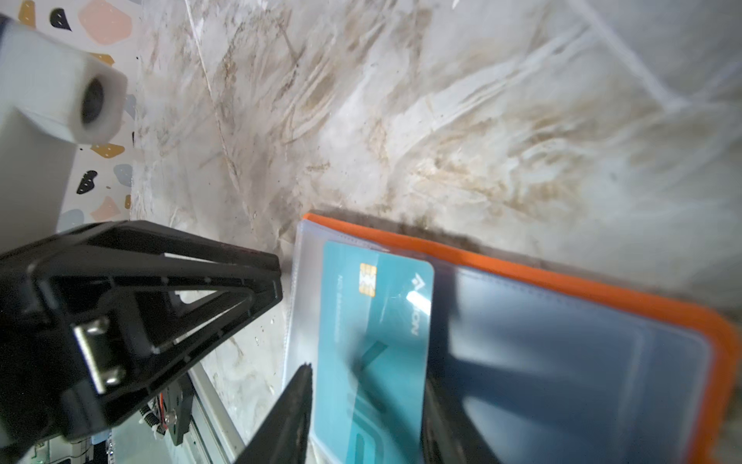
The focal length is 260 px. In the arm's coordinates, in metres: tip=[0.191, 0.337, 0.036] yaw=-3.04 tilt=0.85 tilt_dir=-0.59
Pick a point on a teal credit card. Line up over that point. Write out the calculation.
Teal credit card: pixel (377, 287)
Where the gripper would land: (370, 374)
Gap right in the picture ≈ 0.005 m
Gap up in the picture ≈ 0.031 m
Picture right, in the arm's axes = (cos(yaw), sin(yaw)) = (cos(-3.04), sin(-3.04)) = (-0.995, -0.101)
Picture up, in the arm's axes = (-sin(yaw), cos(yaw)) = (0.101, -0.995)
Move = gap right * picture right + gap up * picture up = 0.005 * (-0.995, -0.101) + 0.031 * (0.101, -0.995) = (-0.002, -0.031) m
Target = tip + move = (0.191, 0.337) + (-0.002, -0.031) = (0.189, 0.306) m
Length of the move = sqrt((-0.002)^2 + (-0.031)^2) = 0.031 m
Lined up to begin with (within 0.02 m)? 0.031 >= 0.02, so no
